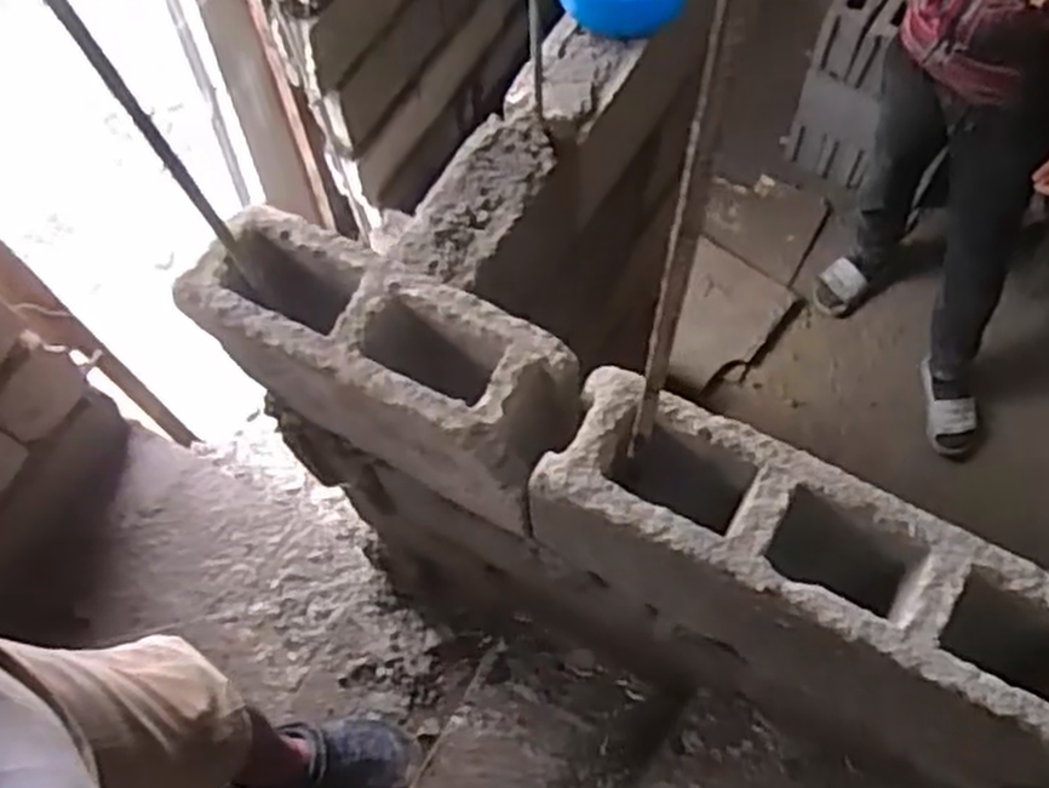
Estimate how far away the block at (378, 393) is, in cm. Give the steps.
Opposite edges: (193, 266), (563, 448)
Physical span: about 31.5 cm
Apparent span = sqrt((563 - 193)^2 + (448 - 266)^2) = 412 px
Focal length: about 950 px
Distance = focal length * physical span / apparent span = 950 * 31.5 / 412 = 72.6 cm
